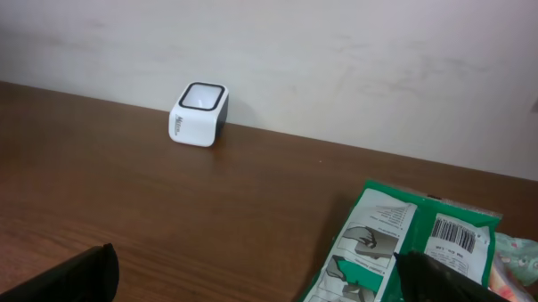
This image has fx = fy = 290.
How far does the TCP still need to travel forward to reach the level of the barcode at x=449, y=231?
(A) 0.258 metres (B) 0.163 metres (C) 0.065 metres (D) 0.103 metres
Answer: B
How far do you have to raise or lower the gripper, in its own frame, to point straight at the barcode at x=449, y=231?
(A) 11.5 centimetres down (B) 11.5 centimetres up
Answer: A
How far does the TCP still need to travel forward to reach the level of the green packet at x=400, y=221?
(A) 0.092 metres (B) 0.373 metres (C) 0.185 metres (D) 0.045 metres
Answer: C
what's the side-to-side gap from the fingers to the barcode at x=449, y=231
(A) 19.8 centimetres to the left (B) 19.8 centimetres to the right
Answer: B
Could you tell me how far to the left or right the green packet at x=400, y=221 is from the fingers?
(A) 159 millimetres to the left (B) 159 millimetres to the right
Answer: B
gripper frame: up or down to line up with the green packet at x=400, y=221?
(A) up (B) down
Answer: B
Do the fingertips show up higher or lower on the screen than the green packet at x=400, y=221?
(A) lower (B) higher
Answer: A
